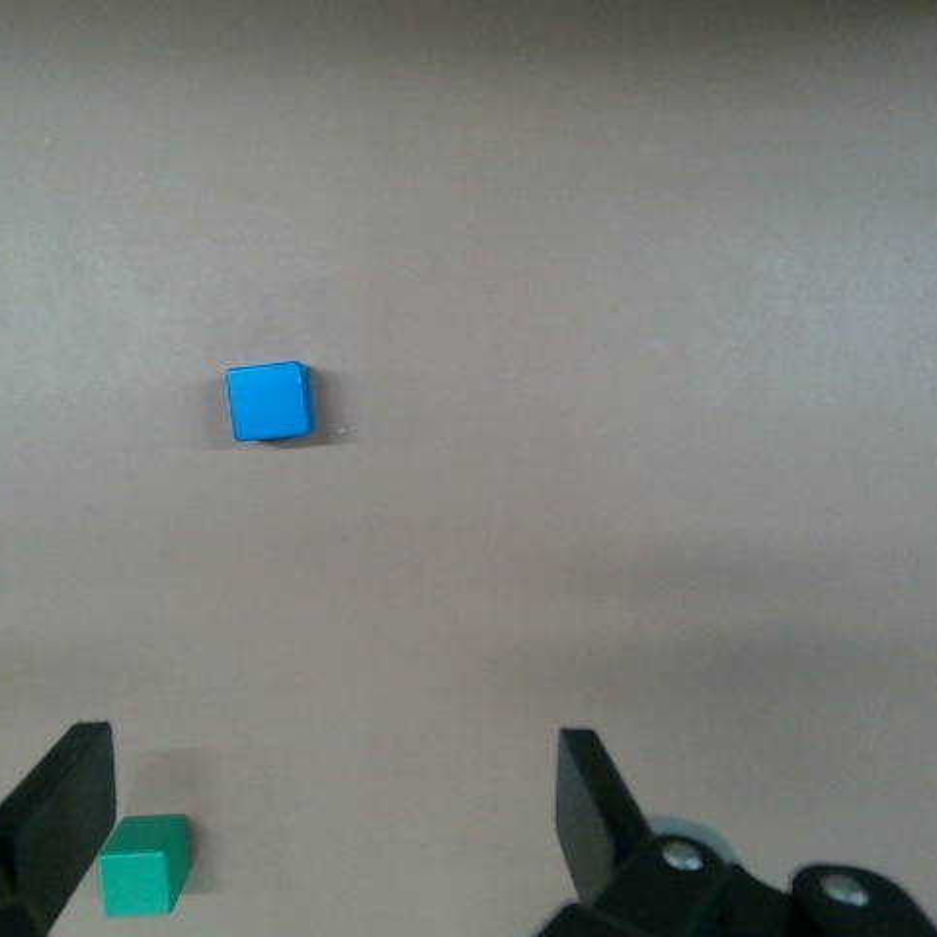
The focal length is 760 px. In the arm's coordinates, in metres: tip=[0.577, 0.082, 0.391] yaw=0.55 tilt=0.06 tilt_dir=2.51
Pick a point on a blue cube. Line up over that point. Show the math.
Blue cube: at (268, 395)
Spot straight below the gripper: (385, 519)
Error right in the picture ≈ -0.076 m
Error up in the picture ≈ 0.090 m
Picture right, in the arm's axes = (cos(yaw), sin(yaw)) = (cos(0.55), sin(0.55)) = (0.853, 0.523)
Picture up, in the arm's axes = (-sin(yaw), cos(yaw)) = (-0.523, 0.853)
Move = error right * picture right + error up * picture up = -0.076 * (0.853, 0.523) + 0.090 * (-0.523, 0.853) = (-0.112, 0.037) m
Goal = tip + move = (0.577, 0.082) + (-0.112, 0.037) = (0.465, 0.119) m
Distance to move = sqrt((-0.112)^2 + 0.037^2) = 0.118 m
Already lined up (within 0.02 m)? 0.118 >= 0.02, so no
